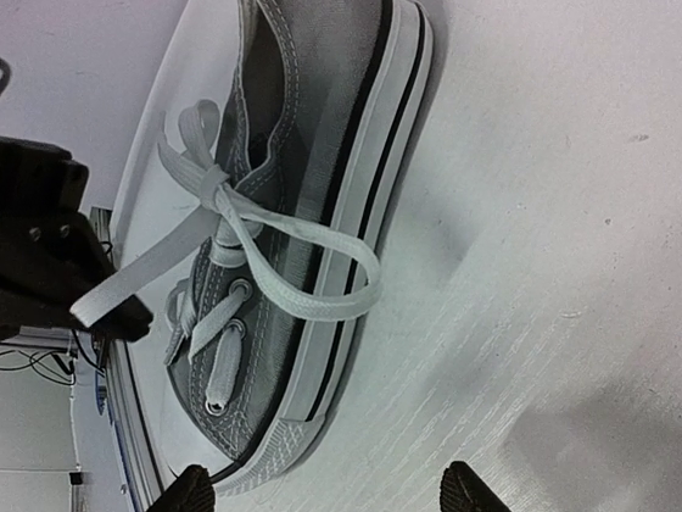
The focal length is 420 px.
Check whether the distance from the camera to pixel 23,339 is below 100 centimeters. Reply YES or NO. YES
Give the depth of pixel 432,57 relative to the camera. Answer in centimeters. 14.8 centimeters
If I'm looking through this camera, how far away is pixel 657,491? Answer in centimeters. 7.0 centimeters
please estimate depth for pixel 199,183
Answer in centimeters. 13.7 centimeters
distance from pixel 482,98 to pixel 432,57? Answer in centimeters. 3.3 centimeters
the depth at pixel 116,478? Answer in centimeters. 42.0 centimeters
